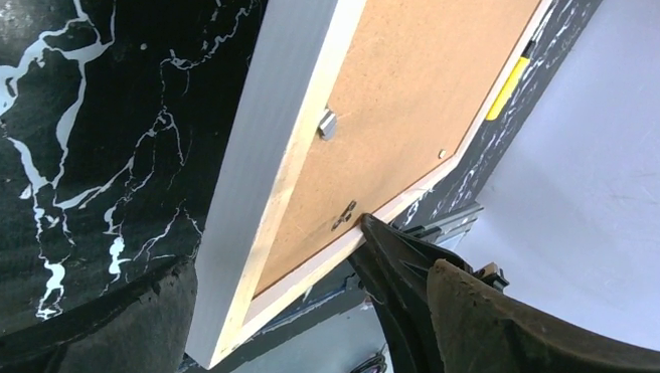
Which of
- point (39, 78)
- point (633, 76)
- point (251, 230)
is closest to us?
point (251, 230)

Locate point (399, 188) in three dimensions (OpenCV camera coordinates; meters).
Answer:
(0.055, 0.002, 0.348)

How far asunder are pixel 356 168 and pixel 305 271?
0.207ft

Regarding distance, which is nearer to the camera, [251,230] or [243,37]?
[251,230]

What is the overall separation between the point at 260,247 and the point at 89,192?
0.115m

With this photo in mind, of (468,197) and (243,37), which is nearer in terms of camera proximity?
(243,37)

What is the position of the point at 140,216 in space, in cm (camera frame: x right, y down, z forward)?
(-10.9, 1.7, 24.5)

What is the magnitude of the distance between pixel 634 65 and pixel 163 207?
0.766 meters

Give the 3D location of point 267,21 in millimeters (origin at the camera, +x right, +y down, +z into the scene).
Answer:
(-17, -45, 122)

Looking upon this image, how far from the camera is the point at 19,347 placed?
0.065 m

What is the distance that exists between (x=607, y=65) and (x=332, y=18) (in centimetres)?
78.0

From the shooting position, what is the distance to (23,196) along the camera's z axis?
18.8 centimetres

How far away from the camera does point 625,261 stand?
749 millimetres

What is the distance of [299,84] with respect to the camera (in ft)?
0.399

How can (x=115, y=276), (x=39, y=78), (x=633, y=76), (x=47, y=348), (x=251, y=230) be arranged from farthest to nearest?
(x=633, y=76) > (x=115, y=276) > (x=39, y=78) > (x=251, y=230) > (x=47, y=348)

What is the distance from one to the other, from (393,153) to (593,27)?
617 mm

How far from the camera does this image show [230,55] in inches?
8.99

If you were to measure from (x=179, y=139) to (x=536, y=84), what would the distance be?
1.972ft

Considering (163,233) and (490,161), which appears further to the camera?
(490,161)

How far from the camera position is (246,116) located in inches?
5.18

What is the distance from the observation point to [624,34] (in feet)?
2.328

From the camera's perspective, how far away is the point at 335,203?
0.237 metres

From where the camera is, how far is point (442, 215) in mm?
717
